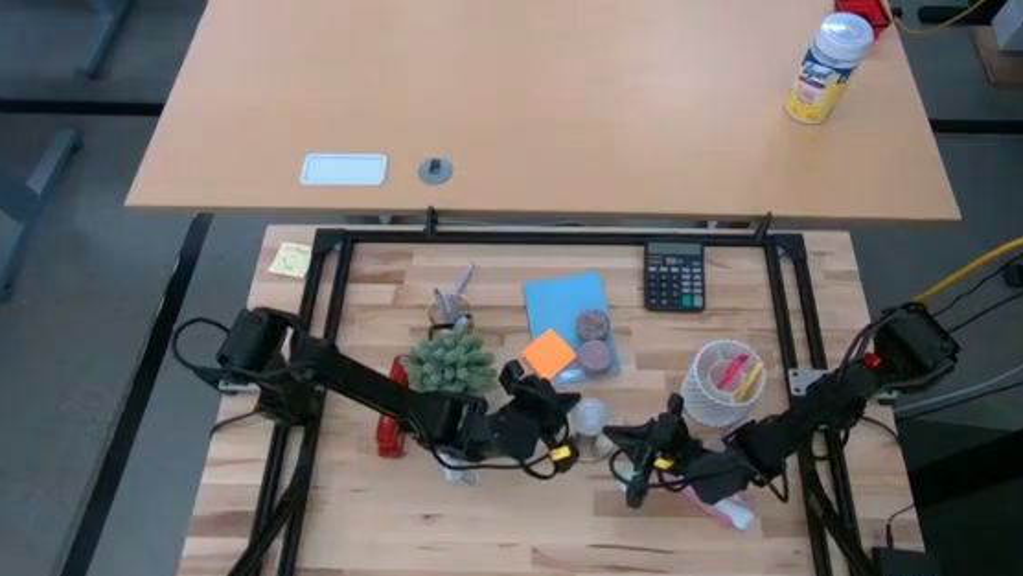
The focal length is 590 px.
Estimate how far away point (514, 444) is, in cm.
73.9
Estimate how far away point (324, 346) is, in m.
0.688
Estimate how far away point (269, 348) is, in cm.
69.5
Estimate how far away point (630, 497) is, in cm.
82.2
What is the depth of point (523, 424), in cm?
75.2
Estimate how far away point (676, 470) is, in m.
0.843
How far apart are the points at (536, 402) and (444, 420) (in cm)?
12.7
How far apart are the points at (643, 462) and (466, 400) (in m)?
0.276
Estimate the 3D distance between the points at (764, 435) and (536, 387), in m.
0.318
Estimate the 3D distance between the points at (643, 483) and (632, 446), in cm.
6.2
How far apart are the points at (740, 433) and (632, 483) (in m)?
0.168
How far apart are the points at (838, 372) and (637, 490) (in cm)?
30.5
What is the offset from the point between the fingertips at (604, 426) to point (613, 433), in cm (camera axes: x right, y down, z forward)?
1.2, 0.8, -1.9
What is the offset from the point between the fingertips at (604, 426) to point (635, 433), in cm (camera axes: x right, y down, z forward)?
4.6, 0.8, -2.0
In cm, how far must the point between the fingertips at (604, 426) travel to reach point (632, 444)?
6.1
